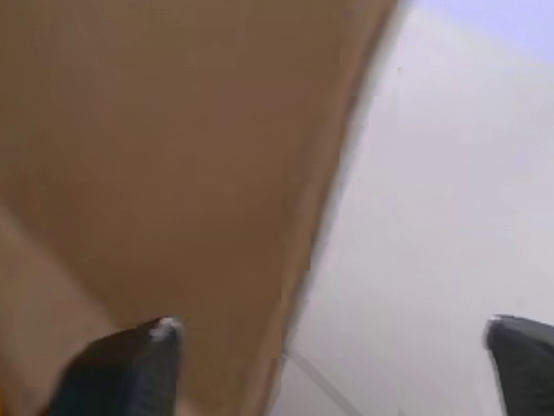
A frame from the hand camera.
**Question:** is point (68, 389) nearer to camera compared to point (84, 269)
Answer yes or no.
**Answer:** yes

**Question:** Depth estimate for point (138, 413), please.
**Answer:** approx. 74 mm

**Question:** From where this photo was taken, how far away is point (46, 335)?
**Answer:** approx. 244 mm

**Question:** At what distance from the camera does point (35, 293) appear?
**Answer:** approx. 257 mm

**Question:** how far point (68, 389) from point (46, 335)
**Answer:** approx. 180 mm

**Question:** Point (169, 395) is how far from the camera?
**Answer:** approx. 97 mm

